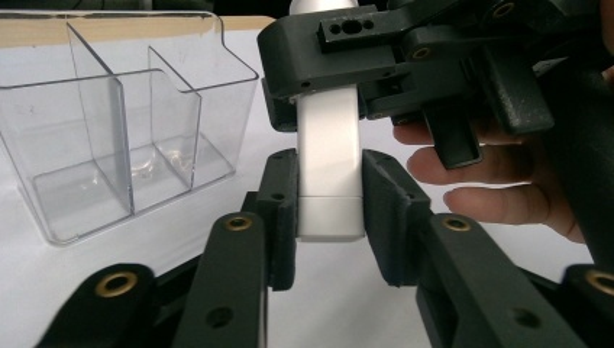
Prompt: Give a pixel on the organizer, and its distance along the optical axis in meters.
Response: (109, 145), 0.15 m

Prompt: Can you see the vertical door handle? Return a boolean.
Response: false

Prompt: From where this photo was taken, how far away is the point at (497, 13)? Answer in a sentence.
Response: The point at (497, 13) is at a depth of 0.09 m.

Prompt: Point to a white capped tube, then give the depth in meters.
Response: (329, 174), 0.09 m

